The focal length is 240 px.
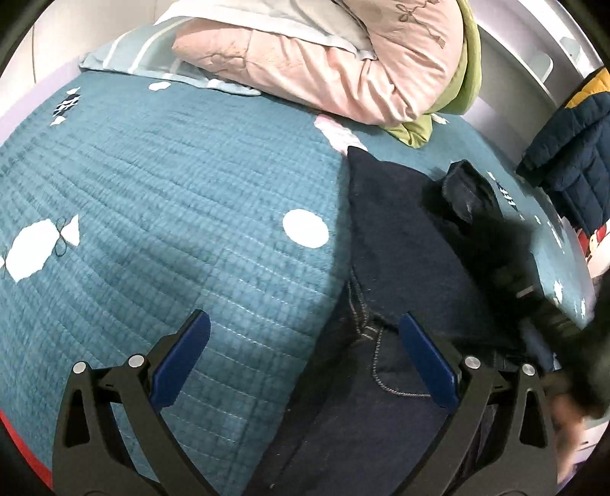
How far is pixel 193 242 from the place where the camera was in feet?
0.592

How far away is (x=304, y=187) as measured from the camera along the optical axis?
9.62 inches

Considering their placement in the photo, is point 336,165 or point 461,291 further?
point 336,165

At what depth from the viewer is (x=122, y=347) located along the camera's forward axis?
0.122 metres

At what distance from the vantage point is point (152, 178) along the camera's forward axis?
0.198m

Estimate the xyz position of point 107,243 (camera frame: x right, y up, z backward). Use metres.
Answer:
(-0.175, 0.003, -0.153)

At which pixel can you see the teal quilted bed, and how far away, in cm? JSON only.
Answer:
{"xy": [171, 171], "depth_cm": 20.8}

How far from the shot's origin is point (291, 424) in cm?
12.6

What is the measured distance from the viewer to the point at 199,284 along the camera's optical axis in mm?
166

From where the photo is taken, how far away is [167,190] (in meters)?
0.196

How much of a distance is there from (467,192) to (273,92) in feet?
1.203

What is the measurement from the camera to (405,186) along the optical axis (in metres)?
0.270

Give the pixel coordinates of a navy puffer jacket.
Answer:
(572, 152)

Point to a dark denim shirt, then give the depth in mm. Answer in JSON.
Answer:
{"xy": [396, 248], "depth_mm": 201}

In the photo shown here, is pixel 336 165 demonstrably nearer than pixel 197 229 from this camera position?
No

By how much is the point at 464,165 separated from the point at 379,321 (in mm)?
340

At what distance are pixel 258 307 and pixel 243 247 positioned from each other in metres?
0.052

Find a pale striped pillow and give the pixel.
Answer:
(152, 57)

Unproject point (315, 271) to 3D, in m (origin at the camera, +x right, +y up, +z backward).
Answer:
(0.010, -0.021, -0.200)

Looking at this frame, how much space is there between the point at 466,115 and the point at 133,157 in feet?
3.574

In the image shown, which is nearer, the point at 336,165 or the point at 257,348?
the point at 257,348
